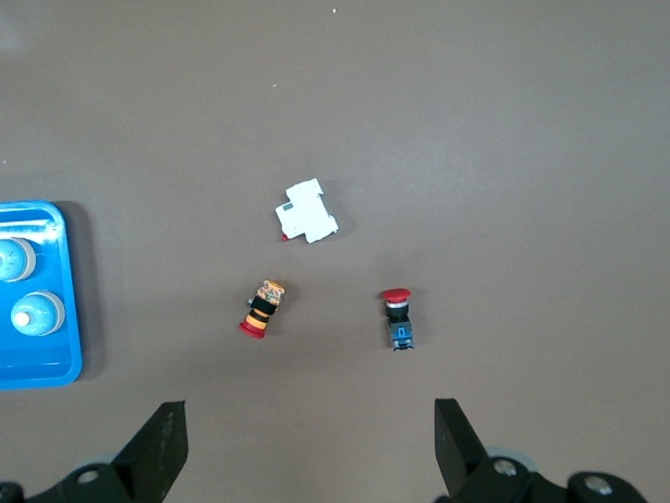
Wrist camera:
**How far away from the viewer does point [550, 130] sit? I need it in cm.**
About 56.4 cm

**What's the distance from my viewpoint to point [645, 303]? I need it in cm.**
About 57.6 cm

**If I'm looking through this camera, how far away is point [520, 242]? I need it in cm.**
About 57.8 cm

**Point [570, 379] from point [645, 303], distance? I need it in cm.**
About 14.6 cm

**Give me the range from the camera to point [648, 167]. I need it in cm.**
About 56.1 cm

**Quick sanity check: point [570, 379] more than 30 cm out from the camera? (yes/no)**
Yes

